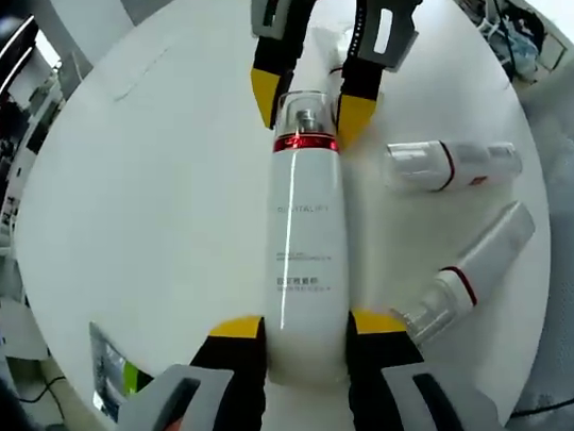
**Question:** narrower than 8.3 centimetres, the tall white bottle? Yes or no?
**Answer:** yes

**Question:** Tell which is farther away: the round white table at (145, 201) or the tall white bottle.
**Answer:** the round white table

